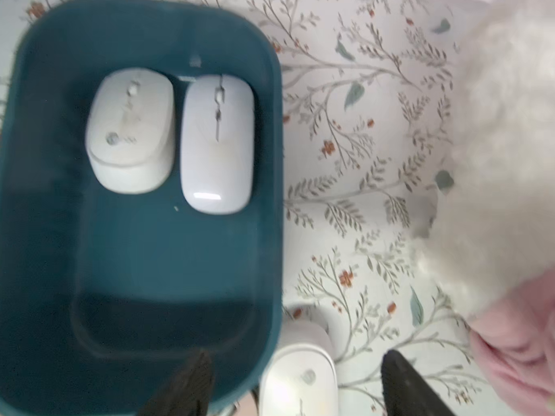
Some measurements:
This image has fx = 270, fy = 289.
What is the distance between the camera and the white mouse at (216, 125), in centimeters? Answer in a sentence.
Looking through the camera, the white mouse at (216, 125) is about 22 centimeters away.
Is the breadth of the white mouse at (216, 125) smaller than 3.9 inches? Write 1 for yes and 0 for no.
1
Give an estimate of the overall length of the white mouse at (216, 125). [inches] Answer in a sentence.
Measured along its longest side, the white mouse at (216, 125) is about 4 inches.
